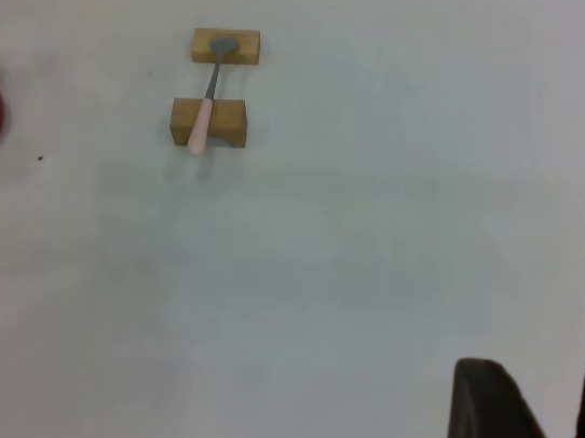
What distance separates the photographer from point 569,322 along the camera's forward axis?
1.618 feet

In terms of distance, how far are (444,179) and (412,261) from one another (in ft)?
0.269

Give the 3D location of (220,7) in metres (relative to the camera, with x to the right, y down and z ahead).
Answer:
(-0.069, -0.203, 0.633)

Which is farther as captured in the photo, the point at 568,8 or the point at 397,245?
the point at 568,8

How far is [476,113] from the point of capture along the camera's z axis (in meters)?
0.583

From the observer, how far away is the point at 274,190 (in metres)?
0.539

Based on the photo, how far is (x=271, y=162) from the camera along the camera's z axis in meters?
0.552

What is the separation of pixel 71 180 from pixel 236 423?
240 mm

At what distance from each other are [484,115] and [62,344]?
0.395 metres

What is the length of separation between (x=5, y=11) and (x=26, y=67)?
0.244 ft

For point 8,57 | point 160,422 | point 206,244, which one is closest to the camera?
point 160,422

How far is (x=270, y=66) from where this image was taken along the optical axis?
0.600 meters

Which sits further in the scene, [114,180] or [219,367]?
[114,180]

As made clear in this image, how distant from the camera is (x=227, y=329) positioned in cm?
48.1

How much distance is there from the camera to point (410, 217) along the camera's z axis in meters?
0.531

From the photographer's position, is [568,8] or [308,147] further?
[568,8]

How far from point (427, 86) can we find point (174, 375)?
1.099 feet

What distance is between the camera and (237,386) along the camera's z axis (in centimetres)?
46.1

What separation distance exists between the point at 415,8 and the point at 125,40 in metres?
0.276

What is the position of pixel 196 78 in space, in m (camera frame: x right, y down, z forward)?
(-0.086, -0.127, 0.591)

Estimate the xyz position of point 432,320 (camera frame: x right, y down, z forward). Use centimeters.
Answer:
(10.4, 7.6, 49.0)

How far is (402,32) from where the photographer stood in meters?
0.625

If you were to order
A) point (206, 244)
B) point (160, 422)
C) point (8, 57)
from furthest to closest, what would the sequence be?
point (8, 57), point (206, 244), point (160, 422)
